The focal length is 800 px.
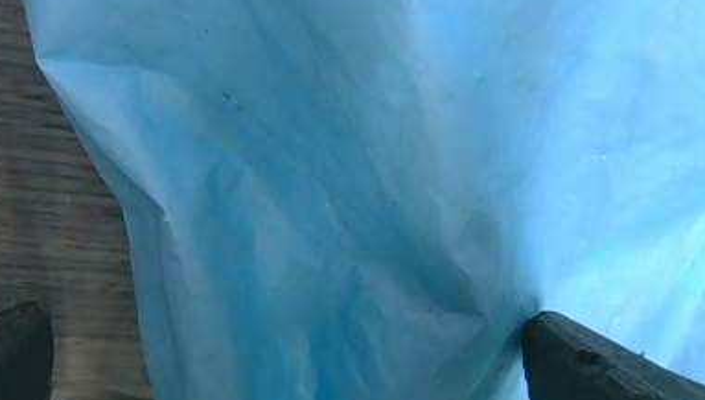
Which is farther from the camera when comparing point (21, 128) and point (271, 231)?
point (21, 128)

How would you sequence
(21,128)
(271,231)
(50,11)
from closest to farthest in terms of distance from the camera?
(50,11), (271,231), (21,128)

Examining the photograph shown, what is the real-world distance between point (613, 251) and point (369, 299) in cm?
4.4

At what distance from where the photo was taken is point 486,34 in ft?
0.33

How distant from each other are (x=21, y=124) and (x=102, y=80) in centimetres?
4.4

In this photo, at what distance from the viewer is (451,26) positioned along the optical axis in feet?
0.32

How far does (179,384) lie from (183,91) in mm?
48

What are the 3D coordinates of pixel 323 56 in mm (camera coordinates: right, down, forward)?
(-4, -17, 97)

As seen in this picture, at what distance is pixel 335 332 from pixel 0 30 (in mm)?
75

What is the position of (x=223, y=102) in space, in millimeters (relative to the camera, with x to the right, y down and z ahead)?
(-17, -13, 104)

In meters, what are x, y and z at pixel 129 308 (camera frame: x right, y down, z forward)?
(-0.044, 0.021, 0.152)

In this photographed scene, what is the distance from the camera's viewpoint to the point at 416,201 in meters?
0.11

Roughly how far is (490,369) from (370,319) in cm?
2.4

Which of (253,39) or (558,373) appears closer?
(253,39)

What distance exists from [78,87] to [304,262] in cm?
4.1

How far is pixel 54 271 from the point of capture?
0.472 feet

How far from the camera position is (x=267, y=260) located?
11.7cm

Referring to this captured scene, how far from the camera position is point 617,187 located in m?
0.12

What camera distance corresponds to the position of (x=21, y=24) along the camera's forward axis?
132 millimetres

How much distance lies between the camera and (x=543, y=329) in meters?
0.13

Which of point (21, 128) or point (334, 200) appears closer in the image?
point (334, 200)

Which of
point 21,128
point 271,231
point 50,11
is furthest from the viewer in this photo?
point 21,128

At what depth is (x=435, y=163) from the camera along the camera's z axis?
103 mm
